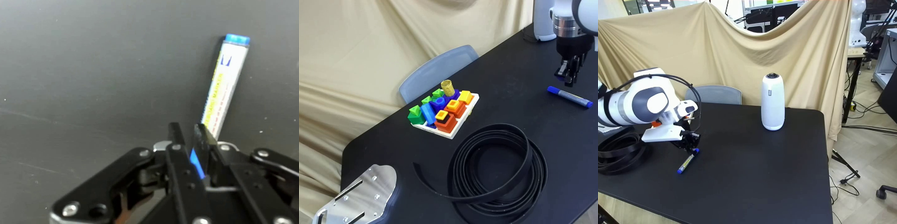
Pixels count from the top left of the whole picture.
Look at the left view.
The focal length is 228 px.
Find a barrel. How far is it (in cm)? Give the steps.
Position in the image: (225, 83)
Edges: (211, 82), (235, 89)
Span in the image = sqrt((235 - 211)^2 + (89 - 82)^2) = 25 px
Real span ≈ 1.9 cm
Depth = focal length * real span / span in the image = 228 * 1.9 / 25 = 17.3 cm
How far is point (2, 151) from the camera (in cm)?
24.0
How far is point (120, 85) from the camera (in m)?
0.201
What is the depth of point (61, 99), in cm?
21.1
